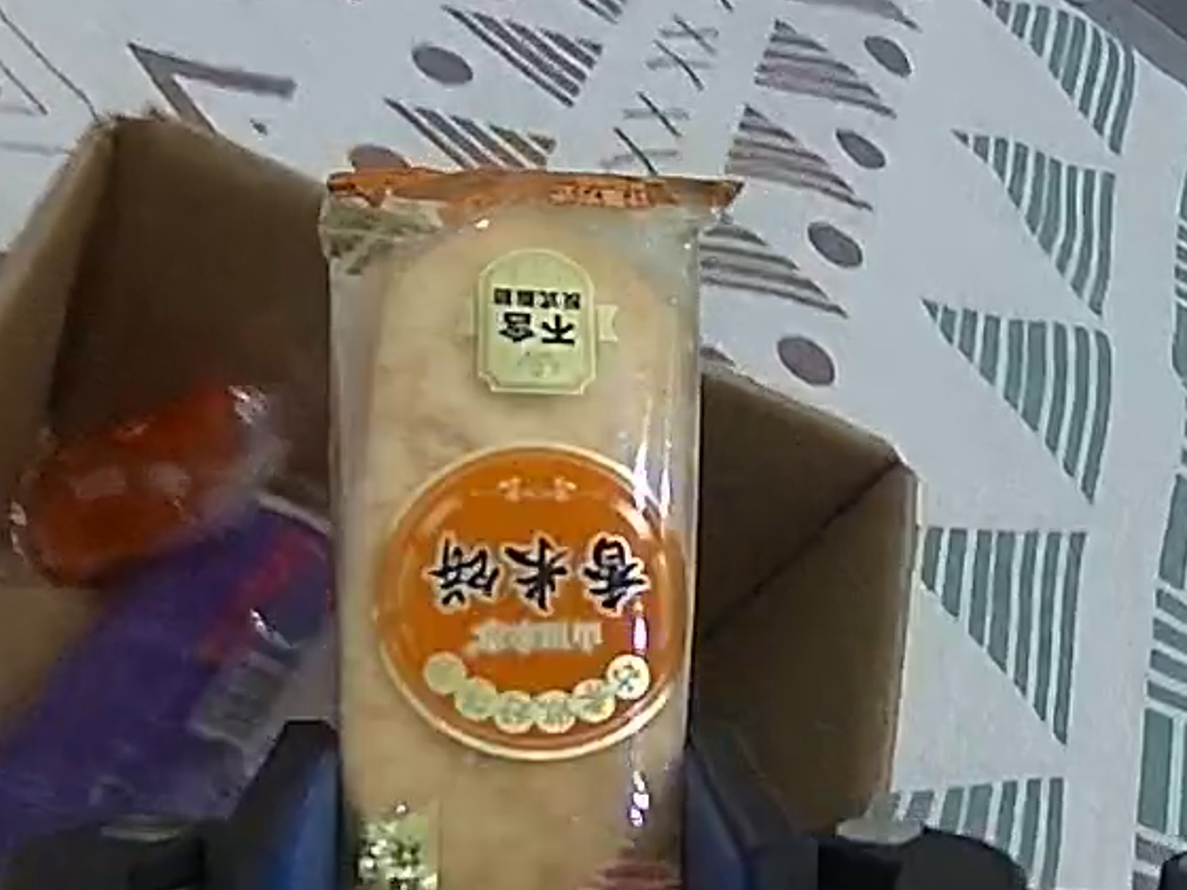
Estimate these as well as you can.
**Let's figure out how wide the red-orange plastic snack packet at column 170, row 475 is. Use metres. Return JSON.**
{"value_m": 0.024}

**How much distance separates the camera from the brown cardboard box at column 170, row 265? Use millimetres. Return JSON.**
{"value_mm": 273}

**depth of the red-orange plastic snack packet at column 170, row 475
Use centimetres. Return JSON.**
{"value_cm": 27.0}

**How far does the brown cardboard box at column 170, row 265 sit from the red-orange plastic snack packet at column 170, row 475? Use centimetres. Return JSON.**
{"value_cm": 3.7}

